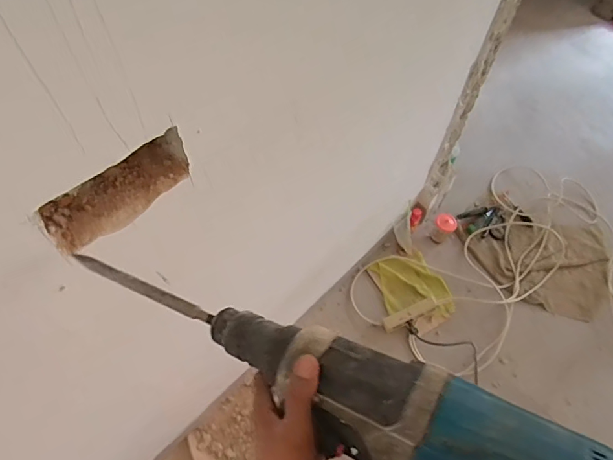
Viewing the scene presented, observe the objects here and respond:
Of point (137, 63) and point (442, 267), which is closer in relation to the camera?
point (137, 63)

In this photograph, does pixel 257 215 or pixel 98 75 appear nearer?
pixel 98 75

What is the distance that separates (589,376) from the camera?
5.092ft

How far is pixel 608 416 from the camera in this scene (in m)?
1.488

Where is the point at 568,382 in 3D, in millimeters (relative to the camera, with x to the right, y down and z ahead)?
(902, 525, 1537)

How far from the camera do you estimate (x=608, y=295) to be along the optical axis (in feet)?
5.658

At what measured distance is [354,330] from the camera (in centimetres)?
164.5

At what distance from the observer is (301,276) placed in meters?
1.201

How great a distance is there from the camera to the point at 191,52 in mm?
1025

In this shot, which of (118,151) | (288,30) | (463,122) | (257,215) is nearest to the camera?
(118,151)

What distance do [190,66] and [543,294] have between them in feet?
4.903

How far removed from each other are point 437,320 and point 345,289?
1.163ft

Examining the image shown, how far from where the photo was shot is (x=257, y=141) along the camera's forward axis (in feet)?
3.549

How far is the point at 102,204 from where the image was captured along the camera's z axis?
570 mm

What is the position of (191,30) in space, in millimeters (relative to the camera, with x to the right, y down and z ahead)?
(-254, -440, 1005)

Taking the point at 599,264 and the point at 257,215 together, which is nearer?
the point at 257,215

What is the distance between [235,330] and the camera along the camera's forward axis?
401 mm

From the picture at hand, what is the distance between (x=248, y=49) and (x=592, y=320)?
1.534 m

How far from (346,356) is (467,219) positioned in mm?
1643

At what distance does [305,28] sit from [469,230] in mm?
1170

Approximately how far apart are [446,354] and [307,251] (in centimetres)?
72.1

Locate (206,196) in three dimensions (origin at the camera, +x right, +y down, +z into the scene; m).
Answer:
(-0.239, -0.080, 1.094)

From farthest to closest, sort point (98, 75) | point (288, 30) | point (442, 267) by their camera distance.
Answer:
point (442, 267) > point (288, 30) > point (98, 75)
